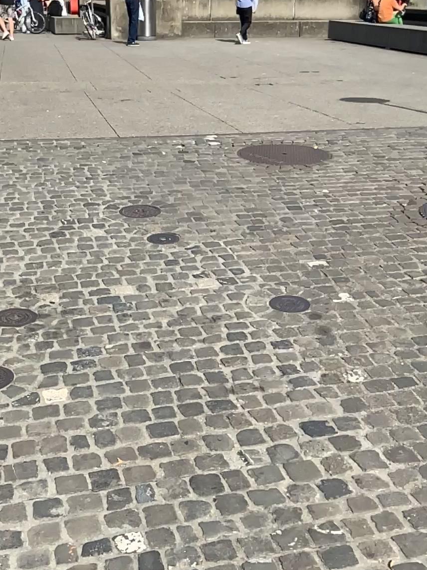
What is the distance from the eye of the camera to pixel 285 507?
229cm

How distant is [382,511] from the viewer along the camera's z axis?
89.4 inches

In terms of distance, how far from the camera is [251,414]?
8.98 ft

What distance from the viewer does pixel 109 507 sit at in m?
2.26

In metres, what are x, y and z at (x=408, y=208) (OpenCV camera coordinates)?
(1.18, -0.46, 4.92)

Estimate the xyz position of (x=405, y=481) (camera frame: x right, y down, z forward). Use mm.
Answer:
(584, 597, 2403)

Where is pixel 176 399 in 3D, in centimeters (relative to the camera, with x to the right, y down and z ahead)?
(-13, 41, 282)

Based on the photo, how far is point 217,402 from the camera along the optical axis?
110 inches

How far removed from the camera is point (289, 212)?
4.79 m

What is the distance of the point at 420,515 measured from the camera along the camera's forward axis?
2.25m

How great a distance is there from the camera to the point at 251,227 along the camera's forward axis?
14.9 ft

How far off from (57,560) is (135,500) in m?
0.32

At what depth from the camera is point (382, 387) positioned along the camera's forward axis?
2920 mm
